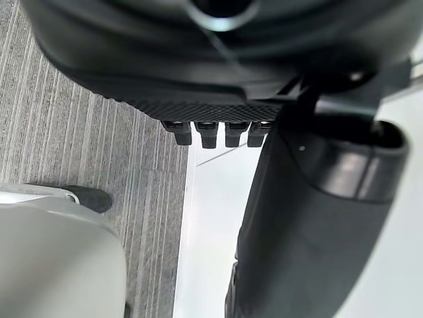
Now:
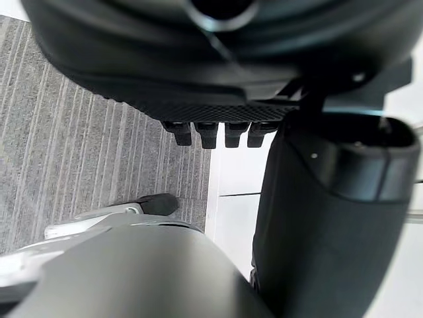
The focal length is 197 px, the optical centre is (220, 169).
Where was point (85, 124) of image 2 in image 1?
[52, 90]
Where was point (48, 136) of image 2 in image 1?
[12, 101]
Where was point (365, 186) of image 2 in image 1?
moved
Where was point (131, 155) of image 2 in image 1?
[103, 124]
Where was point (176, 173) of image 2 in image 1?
[152, 145]
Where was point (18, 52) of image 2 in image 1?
out of view
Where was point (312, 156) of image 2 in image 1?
on the gripper
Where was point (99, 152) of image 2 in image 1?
[67, 119]
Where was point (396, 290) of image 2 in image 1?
hidden
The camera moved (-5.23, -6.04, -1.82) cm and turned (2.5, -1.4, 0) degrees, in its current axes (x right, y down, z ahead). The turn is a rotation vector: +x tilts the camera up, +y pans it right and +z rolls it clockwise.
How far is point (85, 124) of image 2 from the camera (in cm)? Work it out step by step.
In image 1: (52, 90)
Lens distortion: small
Without the rotation = (52, 90) rotated by (-2.5, 1.4, 0) degrees = (63, 101)
Disparity in y = 101 - 124 = -23 px
Pixels from centre = 101 - 169 = -68 px
Depth = (focal length * move down - pixels from centre * move ahead) / disparity = (197 * (-6.04) - (-68) * (-1.82)) / (-23) = (-1189.88 - 123.76) / (-23) = -1313.64 / (-23) = 57.1 cm
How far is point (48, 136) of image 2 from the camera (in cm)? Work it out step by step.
In image 1: (12, 101)
Lens distortion: too large to triangulate
Estimated depth ≈ 52.4 cm
